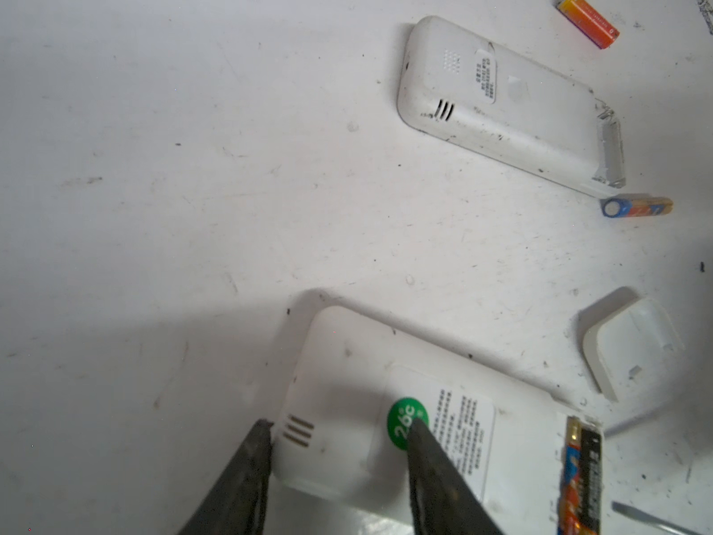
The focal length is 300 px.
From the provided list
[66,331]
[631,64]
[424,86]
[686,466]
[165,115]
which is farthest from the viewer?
[631,64]

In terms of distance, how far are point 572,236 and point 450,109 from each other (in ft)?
0.297

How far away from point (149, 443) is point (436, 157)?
0.154 m

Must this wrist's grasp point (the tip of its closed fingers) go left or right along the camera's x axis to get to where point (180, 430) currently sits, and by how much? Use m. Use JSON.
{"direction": "left", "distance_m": 0.049}

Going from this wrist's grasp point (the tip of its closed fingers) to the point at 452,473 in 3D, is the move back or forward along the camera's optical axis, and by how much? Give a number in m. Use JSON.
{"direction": "back", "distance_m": 0.021}

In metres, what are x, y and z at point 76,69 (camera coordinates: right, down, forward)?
(-0.104, -0.068, 0.103)

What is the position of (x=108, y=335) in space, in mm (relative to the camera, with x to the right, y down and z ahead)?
(-79, 20, 92)

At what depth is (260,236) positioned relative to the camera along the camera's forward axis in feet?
0.367

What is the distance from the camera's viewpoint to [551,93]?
0.158 meters

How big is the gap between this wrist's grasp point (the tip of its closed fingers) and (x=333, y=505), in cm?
2.9

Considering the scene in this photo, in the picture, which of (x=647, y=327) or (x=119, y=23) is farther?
(x=647, y=327)

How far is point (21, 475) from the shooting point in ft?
0.260

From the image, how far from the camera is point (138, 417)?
91 millimetres

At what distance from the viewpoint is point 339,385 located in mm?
96

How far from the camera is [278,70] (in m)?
0.128

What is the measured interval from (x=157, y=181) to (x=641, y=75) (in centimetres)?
30.7

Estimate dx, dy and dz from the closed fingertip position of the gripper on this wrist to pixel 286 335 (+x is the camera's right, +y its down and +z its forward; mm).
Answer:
(-19, -26, 14)

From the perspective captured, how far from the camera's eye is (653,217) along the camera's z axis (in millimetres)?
188

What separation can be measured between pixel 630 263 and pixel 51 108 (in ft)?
0.889

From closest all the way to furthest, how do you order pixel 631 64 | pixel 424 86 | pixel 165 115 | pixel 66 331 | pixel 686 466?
pixel 66 331 < pixel 165 115 < pixel 424 86 < pixel 686 466 < pixel 631 64

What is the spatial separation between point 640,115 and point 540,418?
0.682ft

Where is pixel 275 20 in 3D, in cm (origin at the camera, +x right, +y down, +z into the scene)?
(-3.7, -10.5, 13.3)

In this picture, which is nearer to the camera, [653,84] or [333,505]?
[333,505]

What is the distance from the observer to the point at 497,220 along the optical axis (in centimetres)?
14.9

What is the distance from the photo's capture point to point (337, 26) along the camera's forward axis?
143 mm

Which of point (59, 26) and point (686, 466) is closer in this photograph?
point (59, 26)

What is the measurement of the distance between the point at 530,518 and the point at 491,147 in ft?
0.460
